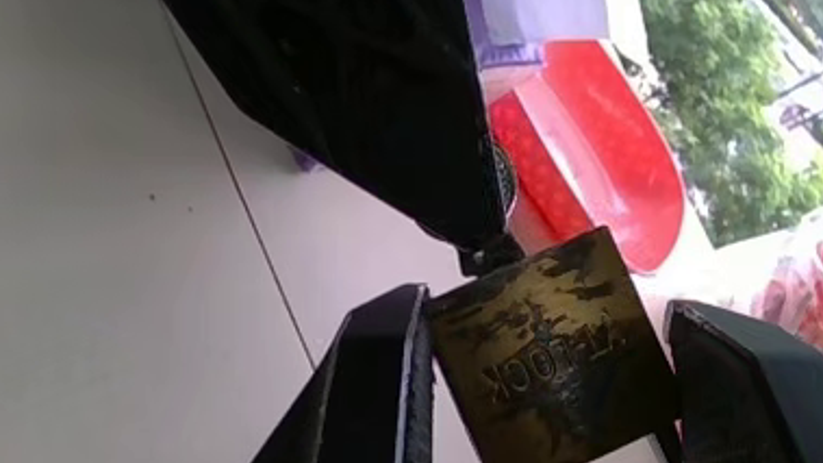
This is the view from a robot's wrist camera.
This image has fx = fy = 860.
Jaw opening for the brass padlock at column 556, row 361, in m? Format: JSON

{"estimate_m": 0.024}

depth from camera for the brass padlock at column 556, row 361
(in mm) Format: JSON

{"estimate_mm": 100}

